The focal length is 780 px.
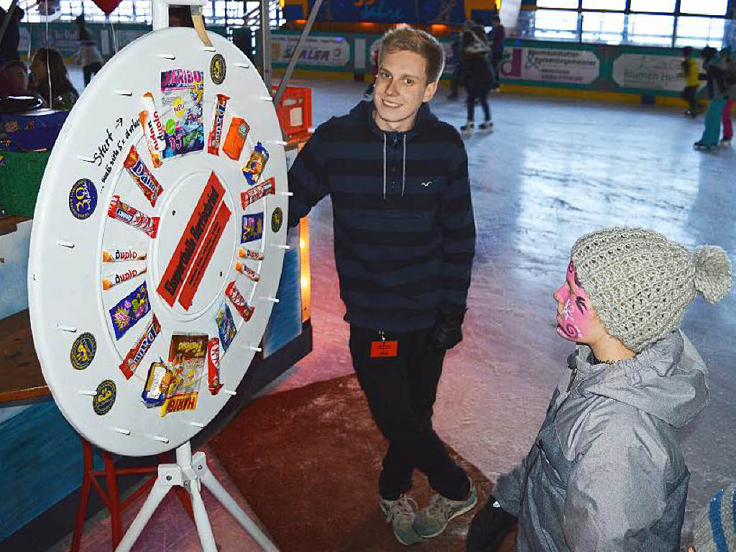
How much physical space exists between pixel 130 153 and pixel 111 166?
0.06 meters

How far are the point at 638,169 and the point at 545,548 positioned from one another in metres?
8.49

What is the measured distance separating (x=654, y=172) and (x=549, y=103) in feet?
19.9

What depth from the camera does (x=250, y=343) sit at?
222 cm

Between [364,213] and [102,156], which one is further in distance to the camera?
[364,213]

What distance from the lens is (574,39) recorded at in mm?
16891

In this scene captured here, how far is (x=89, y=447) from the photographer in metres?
2.58

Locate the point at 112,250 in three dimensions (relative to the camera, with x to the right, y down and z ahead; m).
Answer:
(-0.52, -0.05, 1.59)

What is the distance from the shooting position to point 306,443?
12.0 feet

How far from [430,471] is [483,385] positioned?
1.36 metres

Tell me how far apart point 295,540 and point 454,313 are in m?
1.14

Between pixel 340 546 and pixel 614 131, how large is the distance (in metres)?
10.5

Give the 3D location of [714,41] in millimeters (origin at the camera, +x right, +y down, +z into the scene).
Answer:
(7673, -5192, 17172)

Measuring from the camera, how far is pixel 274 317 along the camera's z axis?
4094 mm

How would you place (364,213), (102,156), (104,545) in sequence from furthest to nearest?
(104,545)
(364,213)
(102,156)

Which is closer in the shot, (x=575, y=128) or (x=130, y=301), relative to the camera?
(x=130, y=301)

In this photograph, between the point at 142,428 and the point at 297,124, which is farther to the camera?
the point at 297,124

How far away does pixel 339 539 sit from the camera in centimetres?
305

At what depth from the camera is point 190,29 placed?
1.76m

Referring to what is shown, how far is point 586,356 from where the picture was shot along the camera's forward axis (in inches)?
75.1

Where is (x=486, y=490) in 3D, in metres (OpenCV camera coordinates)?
(0.51, 0.93, 3.36)

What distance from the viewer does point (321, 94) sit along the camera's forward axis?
51.3ft

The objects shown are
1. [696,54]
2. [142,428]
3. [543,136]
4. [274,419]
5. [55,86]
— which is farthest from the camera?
[696,54]
